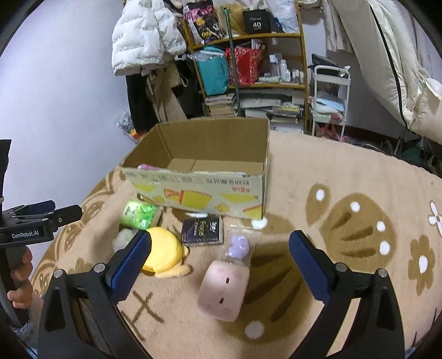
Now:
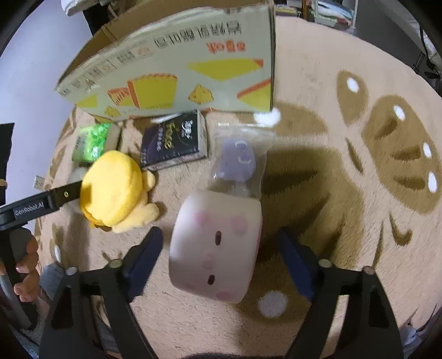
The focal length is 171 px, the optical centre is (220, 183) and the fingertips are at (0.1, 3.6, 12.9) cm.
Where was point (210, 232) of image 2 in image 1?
[223, 277]
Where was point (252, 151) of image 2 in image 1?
[247, 243]
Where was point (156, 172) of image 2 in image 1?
[189, 247]
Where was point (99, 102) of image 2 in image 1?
[153, 191]
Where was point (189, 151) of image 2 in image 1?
[213, 239]
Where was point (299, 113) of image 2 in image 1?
[278, 220]
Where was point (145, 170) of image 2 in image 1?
[183, 245]
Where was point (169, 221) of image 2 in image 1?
[194, 276]
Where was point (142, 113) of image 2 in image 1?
[181, 207]
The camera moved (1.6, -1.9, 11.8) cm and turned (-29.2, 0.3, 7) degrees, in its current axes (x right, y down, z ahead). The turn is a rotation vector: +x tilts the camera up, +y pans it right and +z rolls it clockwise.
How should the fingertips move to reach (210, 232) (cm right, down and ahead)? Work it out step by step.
In image 1: (223, 277)
Lens distortion: too large to triangulate
Estimated depth ≈ 9.4 cm
Right of the camera = (x − centre x) × depth ÷ focal length = (210 − 220) × 9.4 ÷ 171 = -0.5 cm
Down from the camera = (y − centre y) × depth ÷ focal length = (232 − 183) × 9.4 ÷ 171 = 2.7 cm
From the fingertips = (right, down, depth) − fingertips = (-0.5, 2.7, 9.4) − (0.1, 3.6, 12.9) = (-0.6, -0.9, -3.5) cm
Is that point where the fingertips would close? maybe
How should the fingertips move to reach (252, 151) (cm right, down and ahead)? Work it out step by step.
In image 1: (247, 243)
Lens distortion: small
Corrected for the turn = (247, 243) rotated by (29.2, -0.3, -7) degrees = (247, 150)
Parallax in x = 247 − 252 = -5 px, too small to triangulate
Estimated depth ≈ 13.3 cm
Right of the camera = (x − centre x) × depth ÷ focal length = (252 − 220) × 13.3 ÷ 171 = 2.5 cm
Down from the camera = (y − centre y) × depth ÷ focal length = (151 − 183) × 13.3 ÷ 171 = -2.5 cm
From the fingertips = (right, down, depth) − fingertips = (2.5, -2.5, 13.3) − (0.1, 3.6, 12.9) = (2.4, -6.1, 0.4) cm
Is that point where the fingertips would close? no
